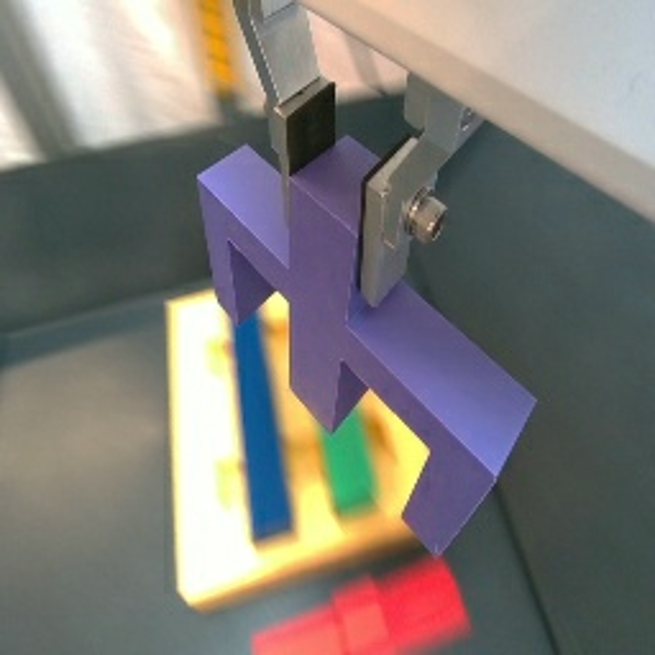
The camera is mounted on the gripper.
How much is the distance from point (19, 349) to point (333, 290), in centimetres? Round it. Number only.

51

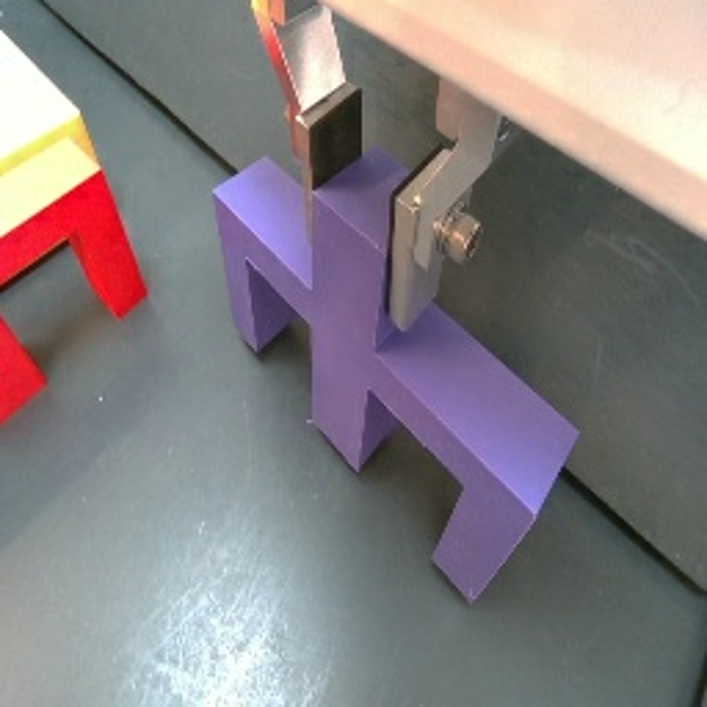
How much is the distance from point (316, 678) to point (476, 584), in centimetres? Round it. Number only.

7

